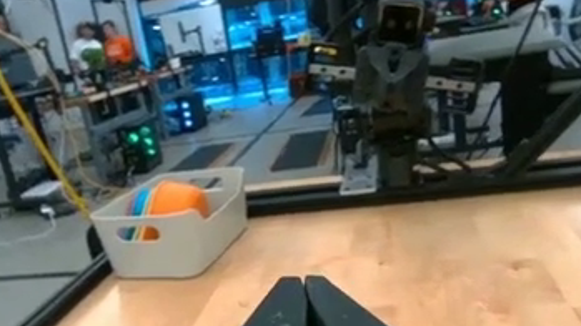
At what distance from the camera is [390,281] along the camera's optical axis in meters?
0.527

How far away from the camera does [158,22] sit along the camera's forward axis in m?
5.467

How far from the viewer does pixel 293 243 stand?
662 mm

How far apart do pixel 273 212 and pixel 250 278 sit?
0.204 metres

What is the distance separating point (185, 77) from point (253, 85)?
69.3 centimetres

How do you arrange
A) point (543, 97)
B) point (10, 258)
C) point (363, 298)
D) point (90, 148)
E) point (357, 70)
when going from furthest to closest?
point (90, 148)
point (10, 258)
point (543, 97)
point (357, 70)
point (363, 298)

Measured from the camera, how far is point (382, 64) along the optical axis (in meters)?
0.557

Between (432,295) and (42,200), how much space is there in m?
4.317

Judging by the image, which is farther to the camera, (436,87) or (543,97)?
(543,97)

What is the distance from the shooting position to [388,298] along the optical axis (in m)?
0.494

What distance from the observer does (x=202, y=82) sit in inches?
217.70

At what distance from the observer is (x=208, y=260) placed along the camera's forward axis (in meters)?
0.631

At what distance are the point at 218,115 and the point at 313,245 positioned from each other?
5124 millimetres

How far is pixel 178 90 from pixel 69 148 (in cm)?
134.8

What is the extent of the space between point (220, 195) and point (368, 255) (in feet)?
0.793

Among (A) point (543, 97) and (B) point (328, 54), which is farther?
(A) point (543, 97)

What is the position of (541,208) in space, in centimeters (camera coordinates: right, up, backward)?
(29.6, -5.5, -65.1)

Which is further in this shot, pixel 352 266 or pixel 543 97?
pixel 543 97

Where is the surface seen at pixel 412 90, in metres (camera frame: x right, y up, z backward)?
(0.120, 0.071, -0.554)

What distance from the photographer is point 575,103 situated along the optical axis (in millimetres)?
688

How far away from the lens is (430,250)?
0.583m

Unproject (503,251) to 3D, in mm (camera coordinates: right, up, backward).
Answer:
(215, -91, -553)

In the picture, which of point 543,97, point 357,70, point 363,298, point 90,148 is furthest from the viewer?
point 90,148
